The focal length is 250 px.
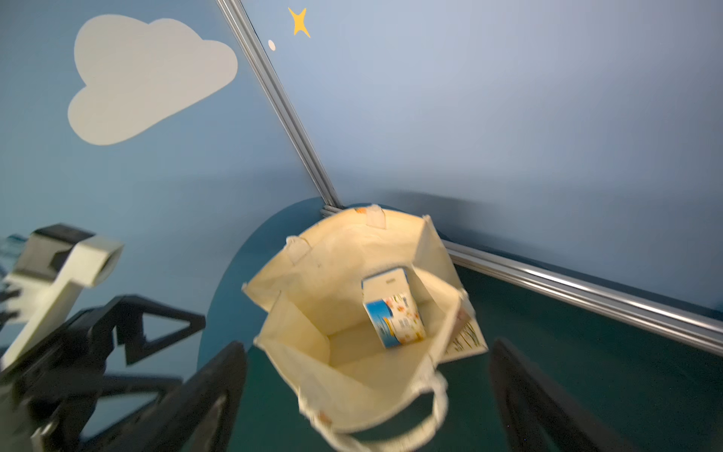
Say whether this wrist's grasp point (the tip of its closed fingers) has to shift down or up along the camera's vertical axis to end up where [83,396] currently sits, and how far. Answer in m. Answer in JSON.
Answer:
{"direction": "down", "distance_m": 0.062}

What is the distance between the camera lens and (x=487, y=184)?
1.487 feet

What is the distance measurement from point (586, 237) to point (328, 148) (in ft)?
1.817

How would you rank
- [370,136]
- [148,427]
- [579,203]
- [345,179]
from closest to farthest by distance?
[148,427]
[579,203]
[370,136]
[345,179]

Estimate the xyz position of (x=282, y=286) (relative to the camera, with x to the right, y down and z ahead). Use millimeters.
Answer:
(-134, 114, 434)

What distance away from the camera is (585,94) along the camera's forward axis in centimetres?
29.6

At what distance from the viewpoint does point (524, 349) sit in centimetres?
45.7

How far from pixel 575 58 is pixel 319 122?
48.2 cm

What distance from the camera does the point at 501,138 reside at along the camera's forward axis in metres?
0.388

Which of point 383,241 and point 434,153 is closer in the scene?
point 383,241

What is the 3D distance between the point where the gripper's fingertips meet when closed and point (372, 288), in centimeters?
38.7

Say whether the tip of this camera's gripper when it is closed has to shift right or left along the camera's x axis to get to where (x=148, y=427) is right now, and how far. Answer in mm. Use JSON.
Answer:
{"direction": "left", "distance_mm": 56}

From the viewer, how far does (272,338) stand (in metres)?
0.336

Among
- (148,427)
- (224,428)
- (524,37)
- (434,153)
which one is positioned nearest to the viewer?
(148,427)

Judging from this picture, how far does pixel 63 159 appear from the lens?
40.1 cm

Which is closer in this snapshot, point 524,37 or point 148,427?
point 148,427

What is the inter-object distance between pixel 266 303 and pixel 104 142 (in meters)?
0.376

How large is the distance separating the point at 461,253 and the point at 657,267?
11.16 inches

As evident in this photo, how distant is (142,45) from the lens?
437mm

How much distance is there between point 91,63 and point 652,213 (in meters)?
0.840

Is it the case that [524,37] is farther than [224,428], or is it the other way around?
[524,37]

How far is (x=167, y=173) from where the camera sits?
1.658 feet

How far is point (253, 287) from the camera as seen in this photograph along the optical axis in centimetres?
40.4

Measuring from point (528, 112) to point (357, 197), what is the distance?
46.8 cm

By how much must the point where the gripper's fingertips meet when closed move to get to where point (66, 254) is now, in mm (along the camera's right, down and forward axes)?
(-220, -23, 93)

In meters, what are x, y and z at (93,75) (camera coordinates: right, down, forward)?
(-0.429, -0.208, 0.405)

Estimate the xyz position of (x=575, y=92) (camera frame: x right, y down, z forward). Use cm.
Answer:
(25.4, -13.6, 30.0)
